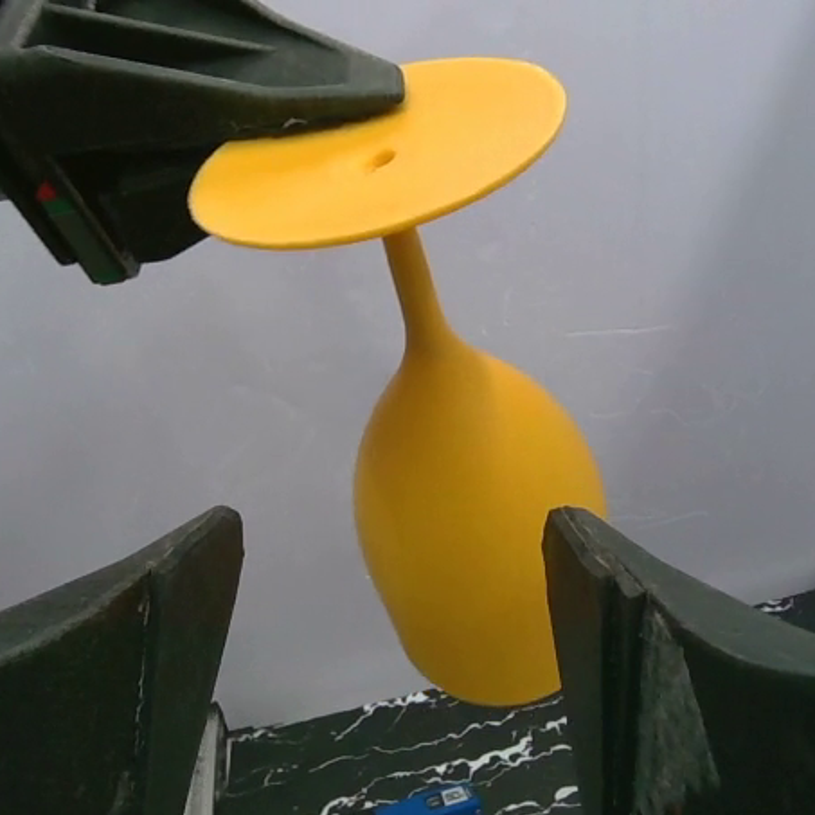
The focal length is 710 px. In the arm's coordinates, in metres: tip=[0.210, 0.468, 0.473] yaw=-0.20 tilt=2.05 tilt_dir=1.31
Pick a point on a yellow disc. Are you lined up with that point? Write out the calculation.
Yellow disc: pixel (475, 121)
Spot straight below the gripper: (392, 518)
Gap right in the image ≈ 0.025 m
Gap up in the image ≈ 0.014 m
Image right, in the arm's axes = (cos(yaw), sin(yaw)) = (cos(-0.20), sin(-0.20)) = (0.980, -0.199)
Image up, in the arm's axes = (-sin(yaw), cos(yaw)) = (0.199, 0.980)
Move = gap right × image right + gap up × image up = 0.025 × (0.980, -0.199) + 0.014 × (0.199, 0.980) = (0.027, 0.009) m
Target = tip + move = (0.210, 0.468) + (0.027, 0.009) = (0.237, 0.477) m
Distance to move = √(0.027² + 0.009²) = 0.028 m
Lined up (within 0.02 m)? 0.028 ≥ 0.02, so no
